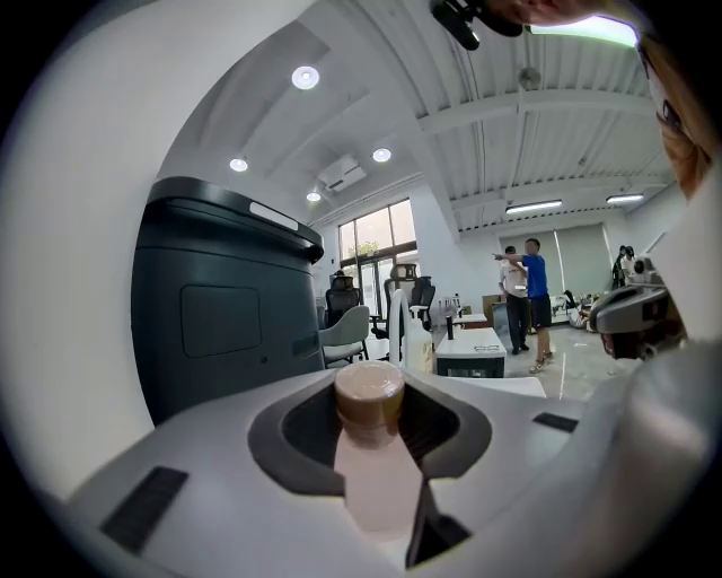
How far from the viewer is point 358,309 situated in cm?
124.6

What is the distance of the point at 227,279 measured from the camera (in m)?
0.27

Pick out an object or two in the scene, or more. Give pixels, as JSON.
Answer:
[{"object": "bottle", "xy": [378, 475]}]

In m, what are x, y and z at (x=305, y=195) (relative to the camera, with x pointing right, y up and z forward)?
(-2.112, 3.359, 5.643)

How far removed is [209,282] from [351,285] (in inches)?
72.61

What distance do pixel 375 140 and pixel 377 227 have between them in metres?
2.71

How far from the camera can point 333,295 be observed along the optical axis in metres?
1.91

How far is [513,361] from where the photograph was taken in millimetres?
1930

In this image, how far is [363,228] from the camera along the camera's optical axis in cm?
597.4

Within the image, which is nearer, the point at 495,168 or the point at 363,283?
the point at 495,168

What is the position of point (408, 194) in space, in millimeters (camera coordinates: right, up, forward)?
(1444, 2906, 4867)

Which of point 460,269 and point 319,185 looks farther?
point 319,185

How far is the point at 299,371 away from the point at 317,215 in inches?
263.01

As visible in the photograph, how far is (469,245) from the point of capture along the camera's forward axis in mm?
4109

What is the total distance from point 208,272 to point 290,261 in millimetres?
218

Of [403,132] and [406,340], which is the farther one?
[403,132]

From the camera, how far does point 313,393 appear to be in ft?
0.23

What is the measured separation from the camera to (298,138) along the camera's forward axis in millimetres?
3470
